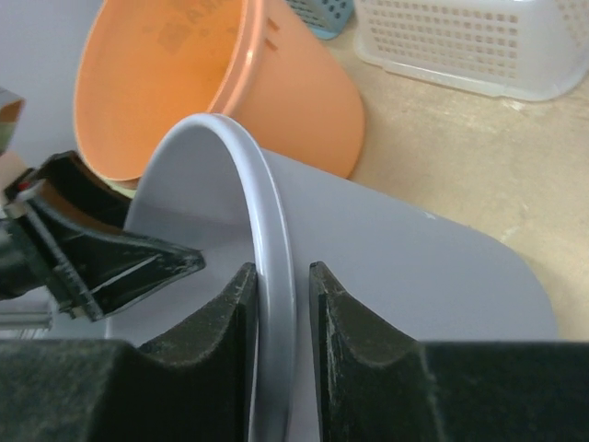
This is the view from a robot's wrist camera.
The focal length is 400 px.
**Question:** For this photo, is the rim bead at (272,221) or the spot at (126,318) closer to the camera?
**Answer:** The rim bead at (272,221).

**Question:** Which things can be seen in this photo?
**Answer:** In view are a pale grey container, an orange container, a white perforated basket, part of a blue-grey basket, and black gripper parts.

**Question:** Could you estimate how far the spot at (153,141) is from the camera? Roughly is fine.
**Answer:** 45 cm.

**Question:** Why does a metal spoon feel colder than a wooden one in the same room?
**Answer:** Metal conducts heat away from your hand faster than wood does.

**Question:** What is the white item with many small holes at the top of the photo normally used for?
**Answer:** It is normally used for holding or storing things, while its holes let air or water through.

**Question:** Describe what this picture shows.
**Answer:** A black gripper is at the rim of a pale grey, bucket-like container lying on its side, with an orange container and a white perforated basket behind it on a tan surface and another black gripper at the left.

**Question:** Compute the norm of the vector from the spot at (170,25) to the rim bead at (272,221). Roughly is fine.
**Answer:** 40 cm.

